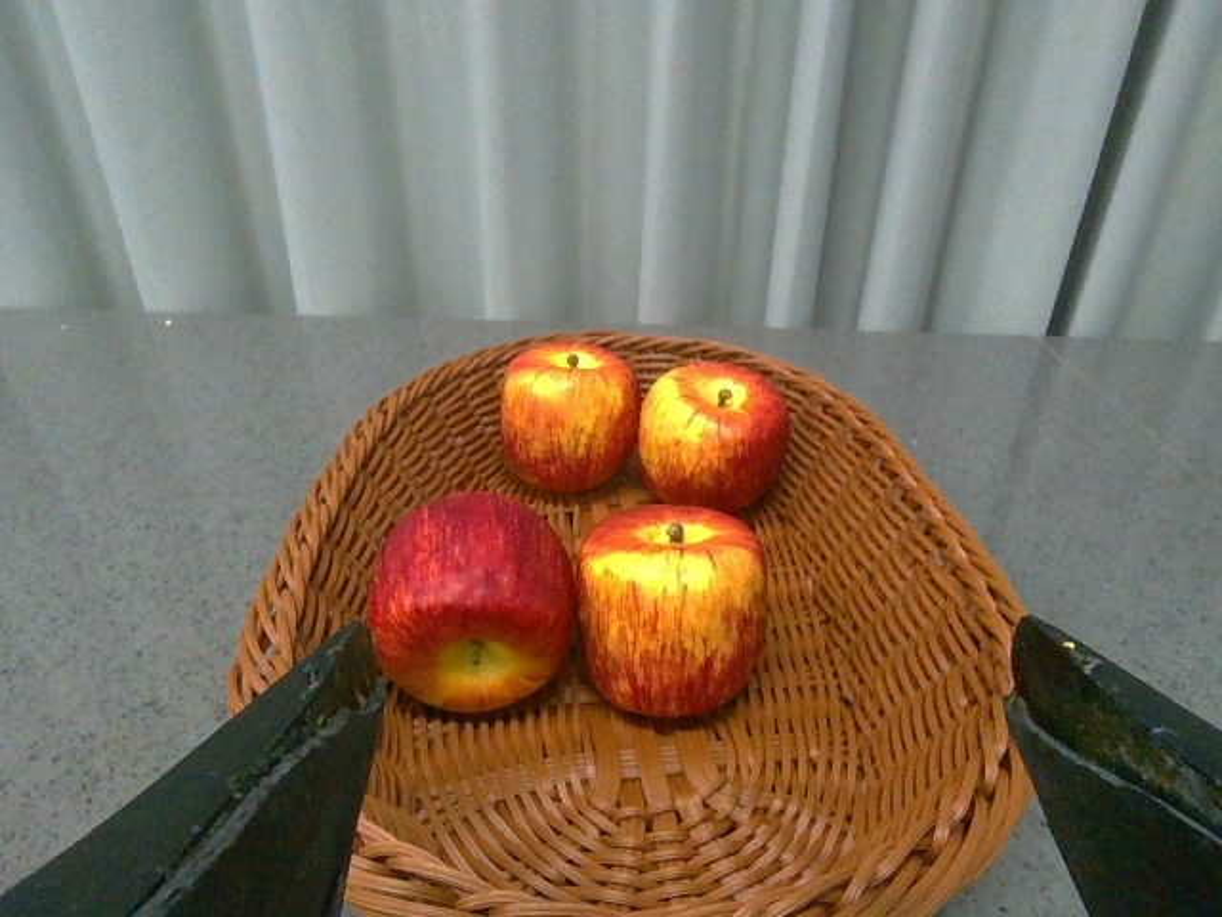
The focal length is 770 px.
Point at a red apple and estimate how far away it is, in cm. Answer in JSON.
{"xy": [569, 396], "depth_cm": 35.7}
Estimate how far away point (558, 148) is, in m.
0.62
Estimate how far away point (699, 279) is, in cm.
66.4
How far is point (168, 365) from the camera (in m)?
0.57
